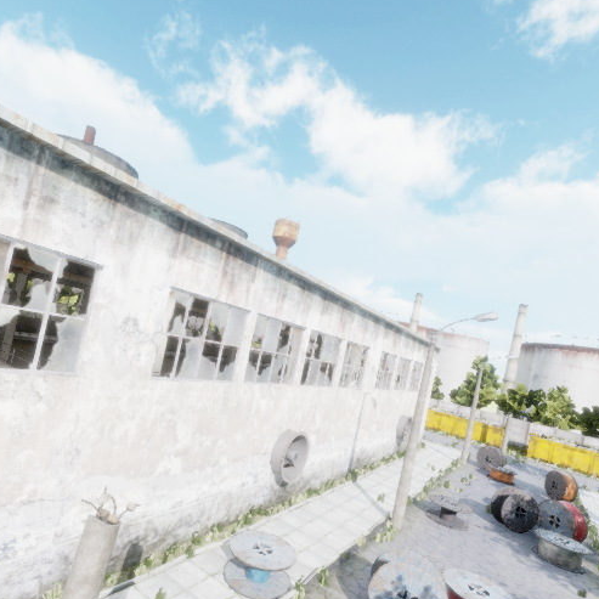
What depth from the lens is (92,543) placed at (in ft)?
13.3

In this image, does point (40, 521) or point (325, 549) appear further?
point (325, 549)

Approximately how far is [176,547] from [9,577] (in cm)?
468

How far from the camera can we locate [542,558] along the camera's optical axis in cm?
1737

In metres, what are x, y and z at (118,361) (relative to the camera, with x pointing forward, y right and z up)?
(9.38, -4.56, -1.58)

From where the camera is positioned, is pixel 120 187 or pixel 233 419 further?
pixel 233 419

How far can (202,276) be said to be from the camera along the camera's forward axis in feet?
37.9

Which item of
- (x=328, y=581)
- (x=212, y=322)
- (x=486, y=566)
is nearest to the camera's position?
(x=328, y=581)

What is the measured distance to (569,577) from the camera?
16.1 m

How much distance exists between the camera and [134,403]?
388 inches

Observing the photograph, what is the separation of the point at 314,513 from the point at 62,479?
459 inches

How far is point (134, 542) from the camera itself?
10.2 metres

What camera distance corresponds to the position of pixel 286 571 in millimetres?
11727

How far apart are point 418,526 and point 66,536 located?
15443 mm

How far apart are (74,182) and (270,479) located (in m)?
13.2

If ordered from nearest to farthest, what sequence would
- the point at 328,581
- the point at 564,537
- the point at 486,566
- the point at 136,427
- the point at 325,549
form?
the point at 136,427 < the point at 328,581 < the point at 325,549 < the point at 486,566 < the point at 564,537

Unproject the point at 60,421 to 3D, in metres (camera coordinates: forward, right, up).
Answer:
(8.24, -5.41, -2.76)

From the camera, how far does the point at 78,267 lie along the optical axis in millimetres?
24901

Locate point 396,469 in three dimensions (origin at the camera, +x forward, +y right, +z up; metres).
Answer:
(27.42, 6.90, -12.30)

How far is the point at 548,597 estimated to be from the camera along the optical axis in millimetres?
14053

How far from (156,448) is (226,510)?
4857 mm

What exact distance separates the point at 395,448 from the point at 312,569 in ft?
68.4
